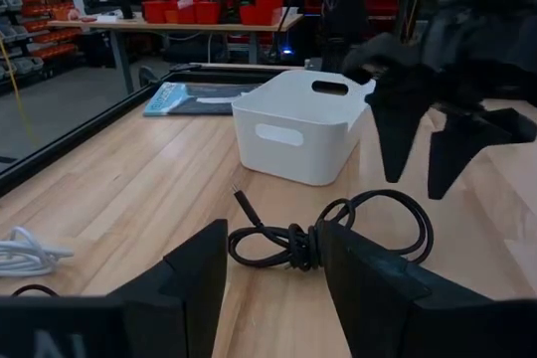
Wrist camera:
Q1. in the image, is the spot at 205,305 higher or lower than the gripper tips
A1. lower

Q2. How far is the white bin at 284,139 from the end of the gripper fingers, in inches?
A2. 11.0

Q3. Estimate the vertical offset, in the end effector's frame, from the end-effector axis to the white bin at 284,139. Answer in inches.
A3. down 1.1

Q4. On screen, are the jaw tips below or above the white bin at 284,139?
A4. below

